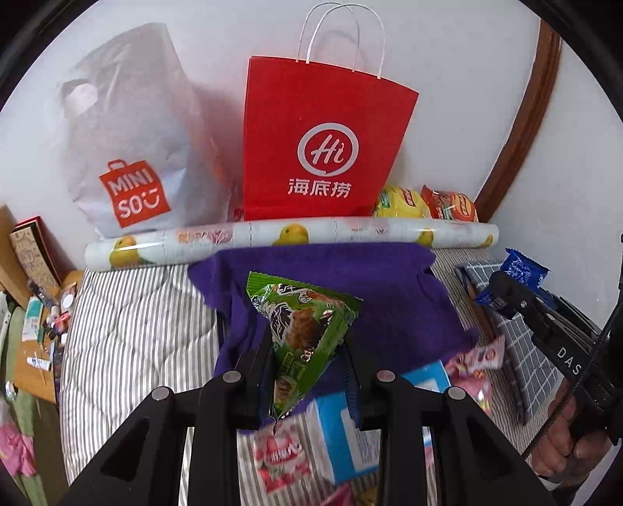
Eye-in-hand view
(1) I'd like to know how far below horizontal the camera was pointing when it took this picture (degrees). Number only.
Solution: 46
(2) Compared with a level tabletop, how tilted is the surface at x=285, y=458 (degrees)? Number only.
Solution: 26
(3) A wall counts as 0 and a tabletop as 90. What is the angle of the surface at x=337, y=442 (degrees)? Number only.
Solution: 85
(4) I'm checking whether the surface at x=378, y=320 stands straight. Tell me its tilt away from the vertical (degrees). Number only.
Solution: 88
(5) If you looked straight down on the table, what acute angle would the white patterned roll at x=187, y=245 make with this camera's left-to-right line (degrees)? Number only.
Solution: 14
